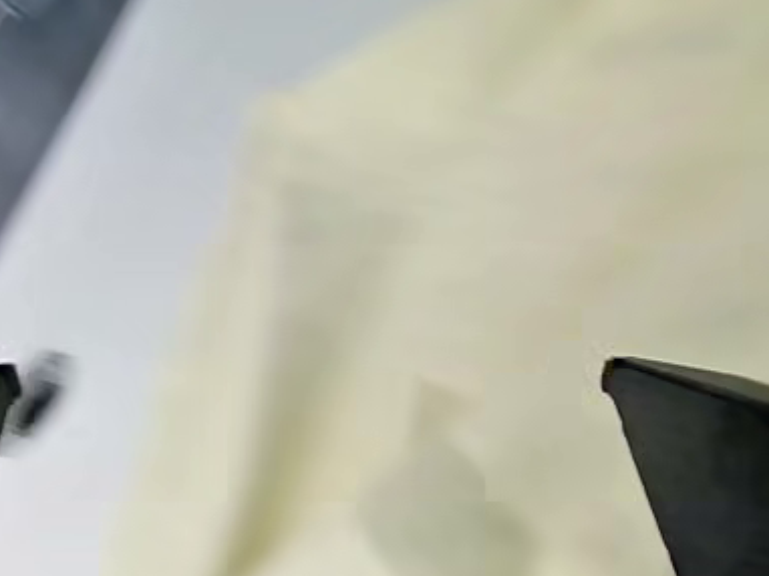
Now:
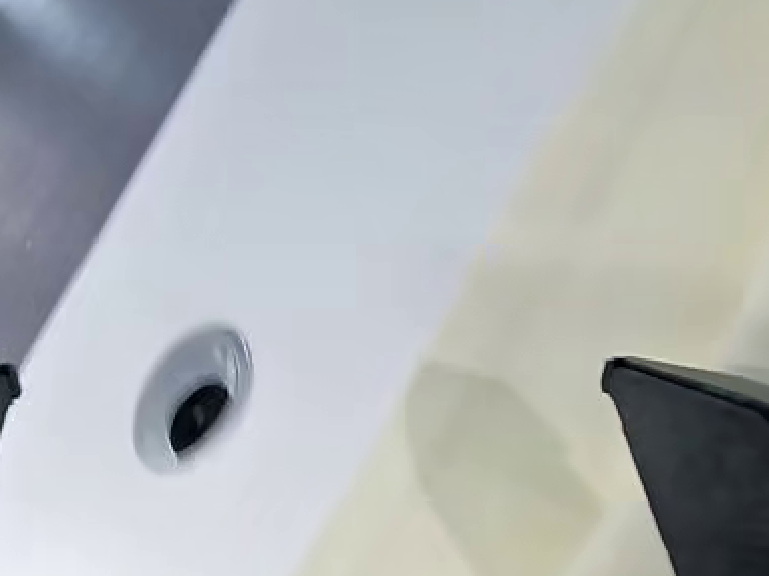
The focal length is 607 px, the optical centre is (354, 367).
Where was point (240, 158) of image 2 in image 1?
[78, 267]
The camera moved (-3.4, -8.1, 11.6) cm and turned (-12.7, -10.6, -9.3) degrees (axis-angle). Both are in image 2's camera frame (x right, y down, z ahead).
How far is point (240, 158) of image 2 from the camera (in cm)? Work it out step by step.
Same point in image 1: (78, 267)
Lens distortion: small
Without the rotation = (78, 267) rotated by (12.7, 10.6, 9.3) degrees = (221, 97)
Parallax in y = 97 - 158 = -61 px
Pixels from centre = 97 - 367 = -270 px
Depth = (focal length × move down - pixels from centre × move ahead) / parallax = (607 × (-8.1) - (-270) × 11.6) / (-61) = (-4916.7 - (-3132)) / (-61) = -1784.7 / (-61) = 29.3 cm
